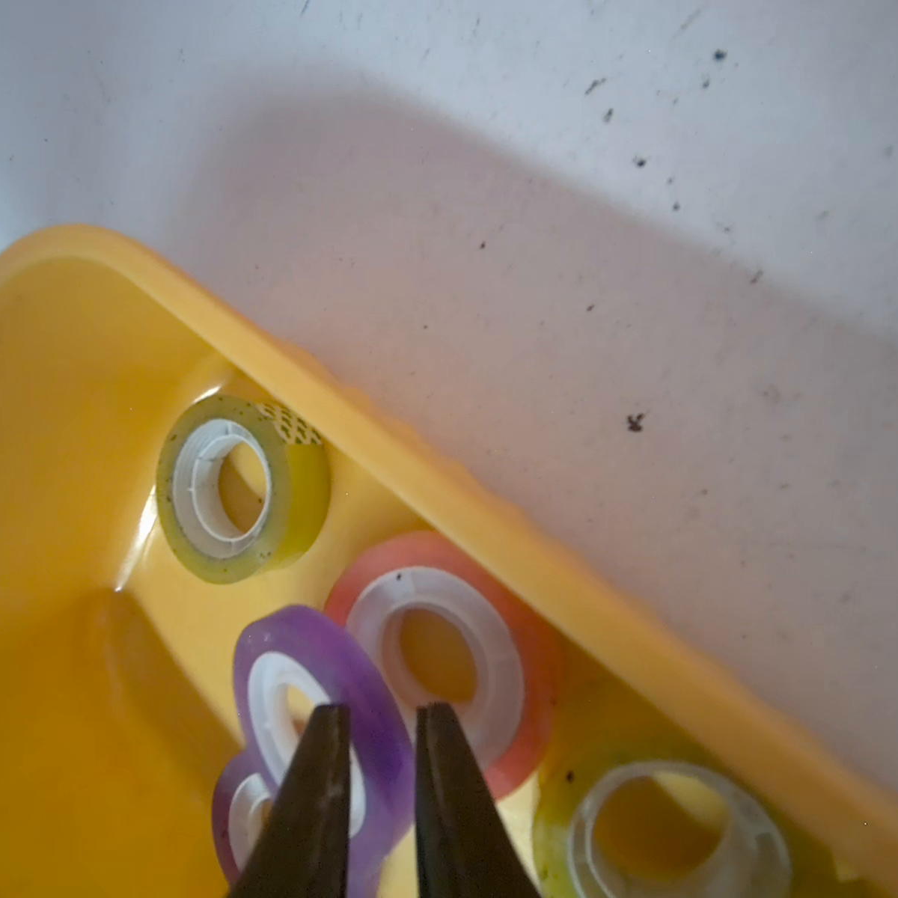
hand lined up w/ the purple tape roll @ x=269, y=665 to within 2 in? Return JSON. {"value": true}
how to center the jaws on the orange tape roll @ x=409, y=575? left or right, up or down, how much
Answer in inches. Return JSON. Count left and up as positive. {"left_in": -0.1, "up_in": 0.5}
Along the direction of approach, how far does the orange tape roll @ x=409, y=575 lie ahead of the tips, in inches? Return JSON. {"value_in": 1.2}
